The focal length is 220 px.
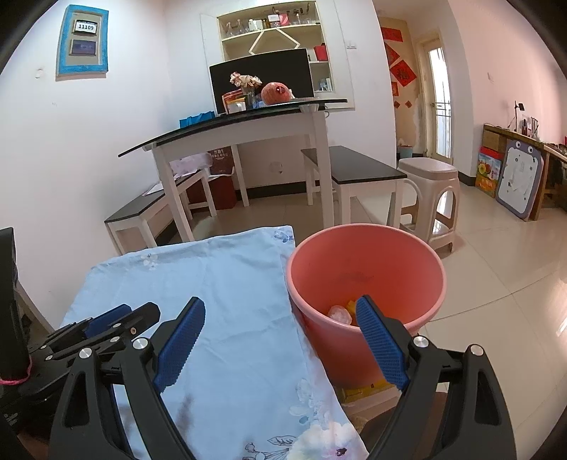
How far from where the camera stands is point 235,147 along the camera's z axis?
1650 millimetres

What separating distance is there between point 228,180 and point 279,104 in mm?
1427

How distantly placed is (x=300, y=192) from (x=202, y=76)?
1444 millimetres

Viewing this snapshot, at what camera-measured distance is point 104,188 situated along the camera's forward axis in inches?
36.44

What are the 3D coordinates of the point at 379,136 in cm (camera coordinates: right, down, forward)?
(87.1, -92.6, 165.1)

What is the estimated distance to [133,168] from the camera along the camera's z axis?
1173mm

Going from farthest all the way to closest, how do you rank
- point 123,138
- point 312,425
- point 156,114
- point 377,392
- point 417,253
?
point 156,114 → point 123,138 → point 377,392 → point 417,253 → point 312,425

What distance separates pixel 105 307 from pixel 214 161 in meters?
1.626

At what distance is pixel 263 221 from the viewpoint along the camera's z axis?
161.7 cm

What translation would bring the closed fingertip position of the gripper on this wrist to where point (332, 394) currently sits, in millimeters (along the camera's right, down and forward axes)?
(50, 120, 48)

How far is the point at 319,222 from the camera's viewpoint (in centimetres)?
148.1

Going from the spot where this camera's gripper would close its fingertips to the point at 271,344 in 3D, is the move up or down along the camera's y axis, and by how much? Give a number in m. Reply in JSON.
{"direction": "down", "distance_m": 0.083}

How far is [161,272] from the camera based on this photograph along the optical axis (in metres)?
0.389

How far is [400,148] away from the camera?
2.563 m

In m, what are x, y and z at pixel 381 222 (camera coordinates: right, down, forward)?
(0.674, -0.124, 1.366)

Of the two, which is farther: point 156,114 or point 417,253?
point 156,114

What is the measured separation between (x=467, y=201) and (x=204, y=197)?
96.55 inches

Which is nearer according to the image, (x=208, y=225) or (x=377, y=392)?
(x=377, y=392)

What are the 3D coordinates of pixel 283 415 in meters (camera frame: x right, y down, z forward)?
(0.001, 0.164, 0.155)

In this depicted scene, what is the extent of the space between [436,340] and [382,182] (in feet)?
2.143

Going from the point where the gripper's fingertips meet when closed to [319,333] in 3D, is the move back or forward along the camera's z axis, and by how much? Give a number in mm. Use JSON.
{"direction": "forward", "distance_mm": 99}

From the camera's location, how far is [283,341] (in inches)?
9.05

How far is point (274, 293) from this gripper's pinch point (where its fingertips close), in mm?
173

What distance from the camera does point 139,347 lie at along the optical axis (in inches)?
2.51

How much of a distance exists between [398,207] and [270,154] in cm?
130.6

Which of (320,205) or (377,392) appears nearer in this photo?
(377,392)

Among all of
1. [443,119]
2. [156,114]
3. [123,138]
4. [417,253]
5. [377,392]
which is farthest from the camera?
[443,119]
